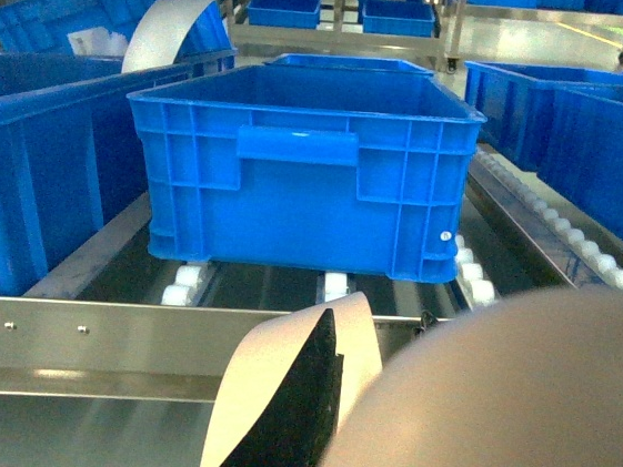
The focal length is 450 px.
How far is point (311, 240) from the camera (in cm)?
42.1
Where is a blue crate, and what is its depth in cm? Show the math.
Pixel: (273, 172)
Edges: (146, 153), (463, 181)
Apparent size = √((463 - 146)² + (181 - 153)²) = 318 px
True size ≈ 28.7 cm
Distance from the camera = focal length × true size / apparent size = 450 × 28.7 / 318 = 40.6 cm
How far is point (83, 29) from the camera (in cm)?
75.1
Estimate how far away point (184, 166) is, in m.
0.404
